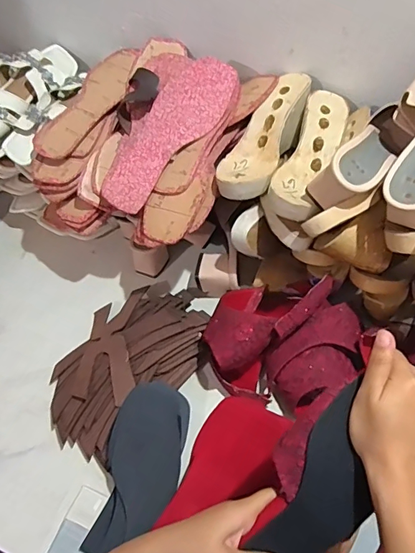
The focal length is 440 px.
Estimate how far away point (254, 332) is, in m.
0.55
